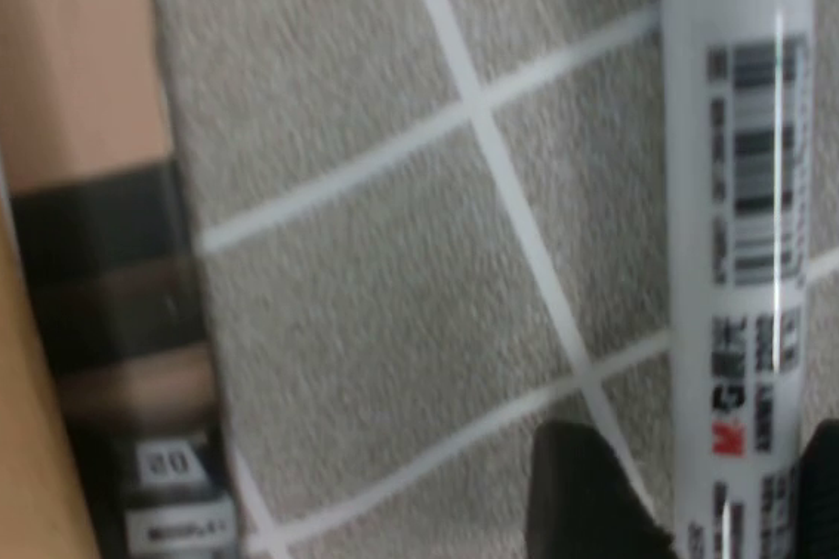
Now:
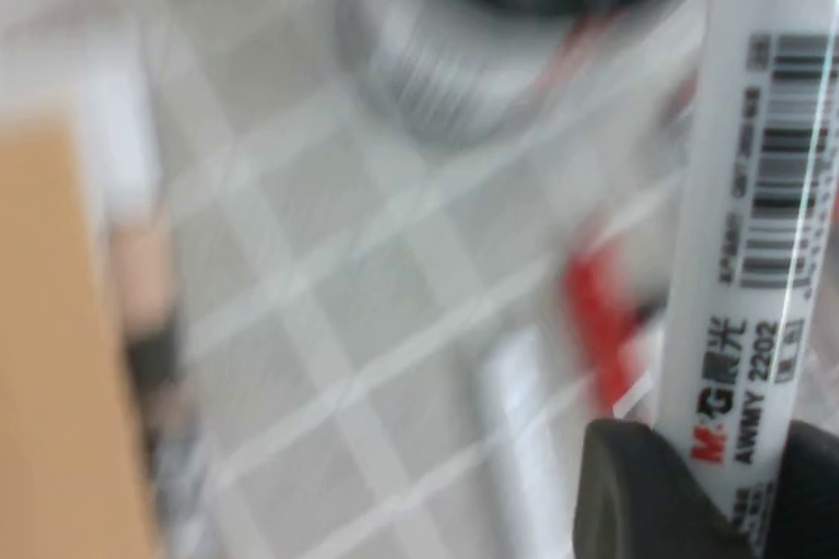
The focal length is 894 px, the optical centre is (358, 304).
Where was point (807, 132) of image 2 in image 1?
moved
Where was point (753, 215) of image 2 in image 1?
moved
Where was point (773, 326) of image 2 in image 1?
moved
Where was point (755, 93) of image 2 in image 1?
moved
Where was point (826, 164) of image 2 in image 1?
moved
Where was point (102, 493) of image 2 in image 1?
[3, 534]
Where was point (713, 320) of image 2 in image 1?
moved
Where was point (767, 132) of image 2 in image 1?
moved
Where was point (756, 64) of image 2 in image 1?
moved
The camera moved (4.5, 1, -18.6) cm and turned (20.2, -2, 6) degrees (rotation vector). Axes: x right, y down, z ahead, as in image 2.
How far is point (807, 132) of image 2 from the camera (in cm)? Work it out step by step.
Same point in image 1: it moved, so can't triangulate
Depth by eye ≈ 9.0 cm
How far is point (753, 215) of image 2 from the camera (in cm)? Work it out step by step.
Same point in image 1: it moved, so can't triangulate
Depth by eye ≈ 9.4 cm
